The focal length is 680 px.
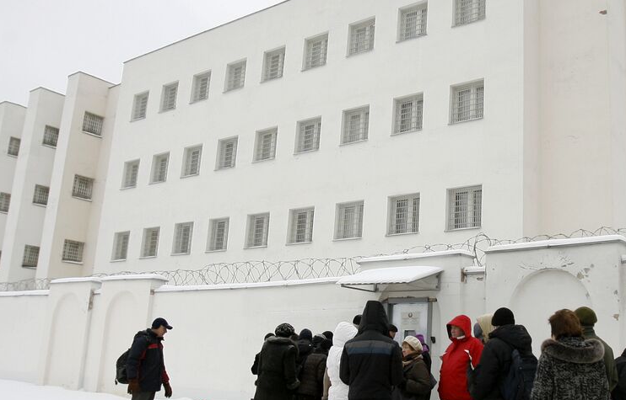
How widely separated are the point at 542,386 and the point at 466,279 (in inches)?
298

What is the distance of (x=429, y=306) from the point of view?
12.9 metres

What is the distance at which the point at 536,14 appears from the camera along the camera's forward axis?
2002 centimetres

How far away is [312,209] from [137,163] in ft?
35.4

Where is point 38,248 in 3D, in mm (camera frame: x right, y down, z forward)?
(-13769, 2510, 36397)

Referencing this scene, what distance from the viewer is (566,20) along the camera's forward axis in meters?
19.4

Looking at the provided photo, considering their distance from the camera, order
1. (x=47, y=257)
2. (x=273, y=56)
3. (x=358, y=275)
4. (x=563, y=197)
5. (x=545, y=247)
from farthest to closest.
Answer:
(x=47, y=257), (x=273, y=56), (x=563, y=197), (x=358, y=275), (x=545, y=247)

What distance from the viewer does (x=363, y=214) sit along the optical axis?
21.3 m

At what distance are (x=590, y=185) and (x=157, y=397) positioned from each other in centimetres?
1258

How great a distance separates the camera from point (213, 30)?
95.2ft

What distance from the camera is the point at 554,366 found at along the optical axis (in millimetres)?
5259

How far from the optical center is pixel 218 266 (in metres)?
25.3

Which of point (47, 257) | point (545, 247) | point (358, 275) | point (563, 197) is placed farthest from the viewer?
point (47, 257)

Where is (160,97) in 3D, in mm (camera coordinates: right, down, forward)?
(-6466, -4443, 30471)

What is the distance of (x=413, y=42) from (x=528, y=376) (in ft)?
55.6

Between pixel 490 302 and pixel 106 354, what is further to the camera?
pixel 106 354

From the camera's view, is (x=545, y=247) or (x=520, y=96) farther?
(x=520, y=96)

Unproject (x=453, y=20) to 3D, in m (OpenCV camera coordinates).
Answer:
(4.41, -5.62, 20.88)

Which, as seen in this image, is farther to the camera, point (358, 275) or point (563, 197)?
point (563, 197)

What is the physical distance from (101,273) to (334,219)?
12.4 meters

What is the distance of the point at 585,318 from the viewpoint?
632 centimetres

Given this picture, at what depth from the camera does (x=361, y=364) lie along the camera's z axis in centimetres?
699

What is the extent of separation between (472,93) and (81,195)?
2233 cm
